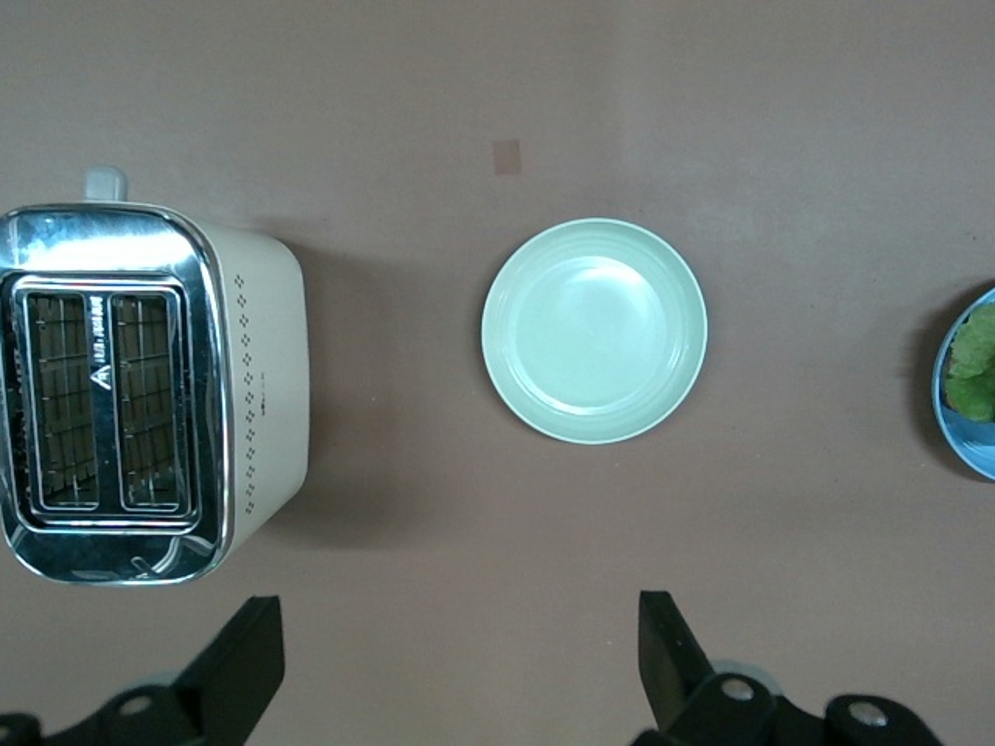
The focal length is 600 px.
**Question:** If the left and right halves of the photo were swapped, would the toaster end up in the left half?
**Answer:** no

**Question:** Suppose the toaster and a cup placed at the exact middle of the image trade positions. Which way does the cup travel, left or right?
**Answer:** left

